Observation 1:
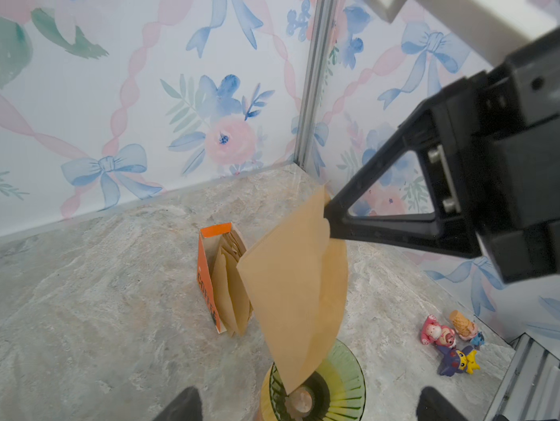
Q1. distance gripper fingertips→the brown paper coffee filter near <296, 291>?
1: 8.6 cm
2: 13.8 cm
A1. 1

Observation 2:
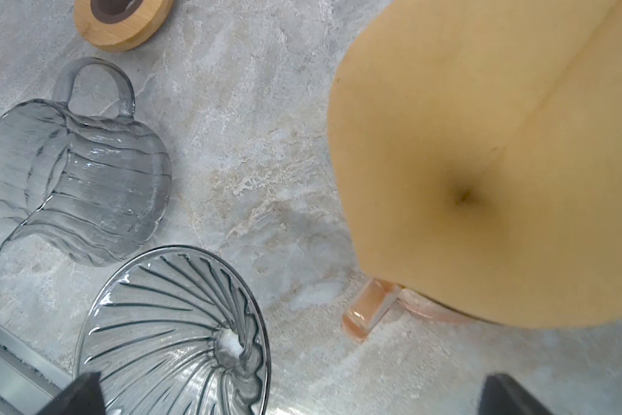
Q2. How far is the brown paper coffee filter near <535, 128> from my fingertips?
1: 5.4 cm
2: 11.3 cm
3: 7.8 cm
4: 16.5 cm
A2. 2

